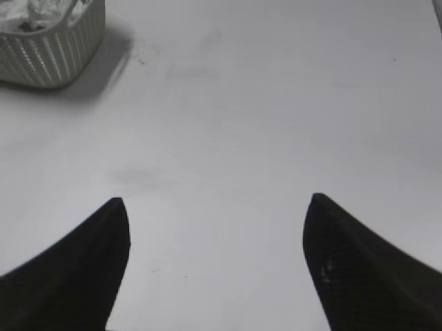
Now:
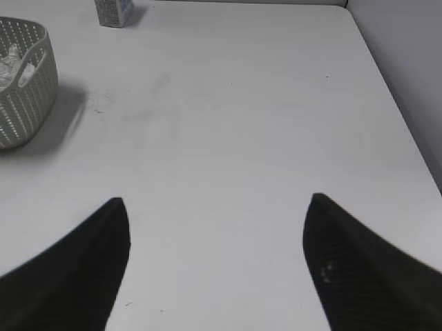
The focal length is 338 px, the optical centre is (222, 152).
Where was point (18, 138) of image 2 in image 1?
[61, 79]
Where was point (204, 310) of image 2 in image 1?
[229, 285]
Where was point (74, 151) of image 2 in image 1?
[115, 100]
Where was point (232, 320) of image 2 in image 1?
[255, 300]
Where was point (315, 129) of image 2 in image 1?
[370, 114]
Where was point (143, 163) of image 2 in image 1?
[183, 124]
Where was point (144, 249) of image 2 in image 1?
[176, 213]
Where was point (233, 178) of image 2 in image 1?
[274, 154]
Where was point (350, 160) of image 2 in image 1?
[403, 155]
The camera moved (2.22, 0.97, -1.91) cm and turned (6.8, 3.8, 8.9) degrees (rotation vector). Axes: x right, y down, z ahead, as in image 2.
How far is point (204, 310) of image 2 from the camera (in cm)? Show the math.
In image 1: (229, 285)
Lens distortion: small
With the camera's turn undone = (229, 285) rotated by (-6.8, -3.8, -8.9) degrees = (231, 332)
Parallax in x = 231 - 204 = 27 px
Pixels from centre = 231 - 222 = 9 px
Depth = (focal length * move right - pixels from centre * move ahead) / parallax = (338 * 2.22 - 9 * (-1.91)) / 27 = (750.36 - (-17.19)) / 27 = 767.55 / 27 = 28.4 cm
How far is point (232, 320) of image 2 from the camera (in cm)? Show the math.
In image 1: (255, 300)
Lens distortion: small
With the camera's turn undone = (255, 300) rotated by (-6.8, -3.8, -8.9) degrees = (261, 344)
Parallax in x = 261 - 232 = 29 px
Pixels from centre = 261 - 222 = 39 px
Depth = (focal length * move right - pixels from centre * move ahead) / parallax = (338 * 2.22 - 39 * (-1.91)) / 29 = (750.36 - (-74.49)) / 29 = 824.85 / 29 = 28.4 cm
